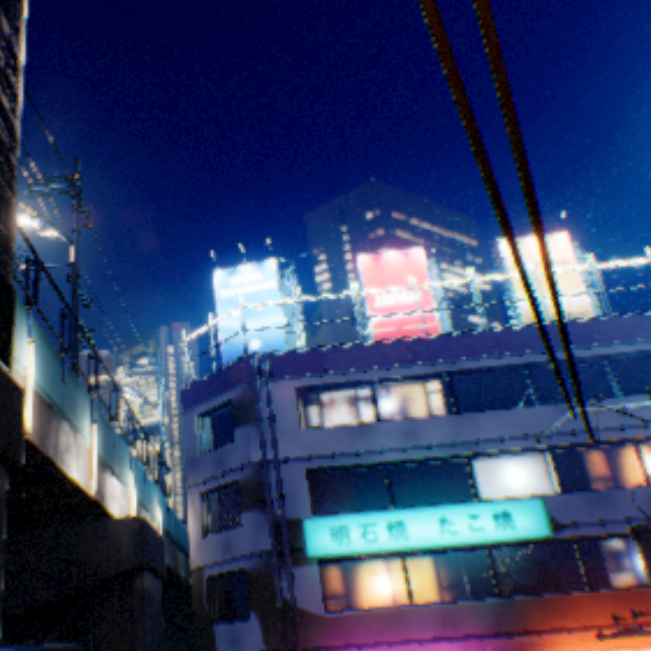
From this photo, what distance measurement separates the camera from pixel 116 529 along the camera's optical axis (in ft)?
64.3

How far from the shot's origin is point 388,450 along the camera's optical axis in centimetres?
2623

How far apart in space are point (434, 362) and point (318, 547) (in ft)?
25.7

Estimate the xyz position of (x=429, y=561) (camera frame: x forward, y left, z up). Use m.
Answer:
(25.36, -3.18, -7.75)

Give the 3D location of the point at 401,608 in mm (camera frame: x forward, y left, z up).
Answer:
(24102, -2179, -8859)

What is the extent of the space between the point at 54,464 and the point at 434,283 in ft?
58.3

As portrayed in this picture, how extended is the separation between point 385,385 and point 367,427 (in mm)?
2058

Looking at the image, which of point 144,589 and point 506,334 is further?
point 506,334

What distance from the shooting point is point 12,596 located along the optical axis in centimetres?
1868

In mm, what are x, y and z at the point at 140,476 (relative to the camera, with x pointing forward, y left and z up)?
(24413, 6368, -5100)

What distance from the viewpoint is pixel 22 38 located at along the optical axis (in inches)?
520

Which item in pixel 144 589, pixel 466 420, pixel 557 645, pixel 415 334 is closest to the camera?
pixel 144 589

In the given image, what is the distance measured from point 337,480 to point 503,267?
13347mm

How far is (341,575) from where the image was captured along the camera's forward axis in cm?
2499

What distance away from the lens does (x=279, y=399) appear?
2679 centimetres

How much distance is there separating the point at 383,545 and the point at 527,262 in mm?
13379

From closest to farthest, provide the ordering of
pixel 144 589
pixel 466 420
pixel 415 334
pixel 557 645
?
pixel 144 589, pixel 557 645, pixel 466 420, pixel 415 334

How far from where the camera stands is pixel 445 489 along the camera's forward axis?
26427mm

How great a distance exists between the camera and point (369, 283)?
31.0 meters

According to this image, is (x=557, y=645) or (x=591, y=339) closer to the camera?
(x=557, y=645)

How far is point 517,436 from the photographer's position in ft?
87.5

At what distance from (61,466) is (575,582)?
57.6ft

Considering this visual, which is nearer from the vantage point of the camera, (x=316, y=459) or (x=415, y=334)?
(x=316, y=459)
